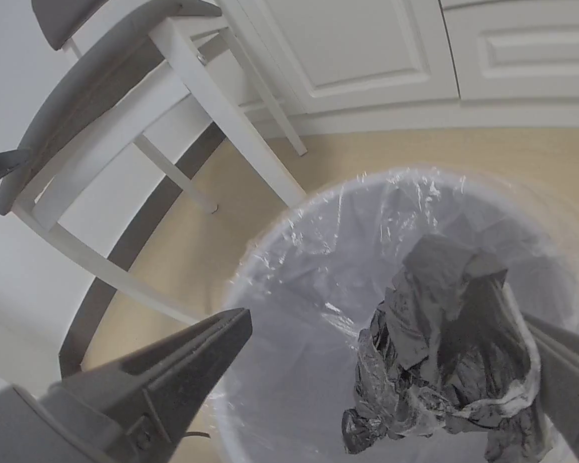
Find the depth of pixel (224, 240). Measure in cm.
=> 70.3 centimeters.
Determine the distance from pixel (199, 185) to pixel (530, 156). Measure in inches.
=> 40.7 inches.
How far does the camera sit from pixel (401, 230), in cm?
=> 18.1 centimeters.
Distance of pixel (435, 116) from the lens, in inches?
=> 17.8 inches.
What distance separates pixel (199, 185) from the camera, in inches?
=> 39.4 inches.
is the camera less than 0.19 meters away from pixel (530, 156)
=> Nope.
